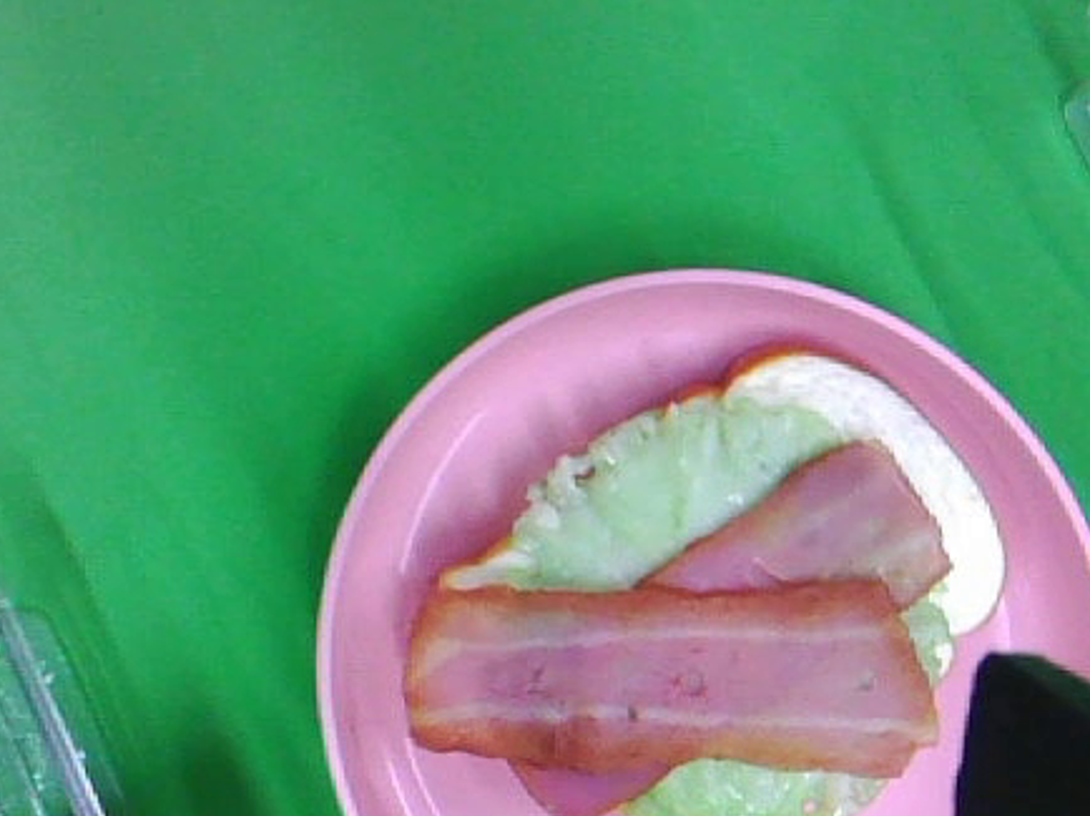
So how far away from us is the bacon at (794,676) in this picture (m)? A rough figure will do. About 0.32 m.
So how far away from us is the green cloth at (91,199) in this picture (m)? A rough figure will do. About 0.35 m.
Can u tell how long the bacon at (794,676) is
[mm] About 132 mm.
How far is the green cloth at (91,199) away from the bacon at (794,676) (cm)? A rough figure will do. About 23 cm.
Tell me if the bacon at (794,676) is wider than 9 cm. No.
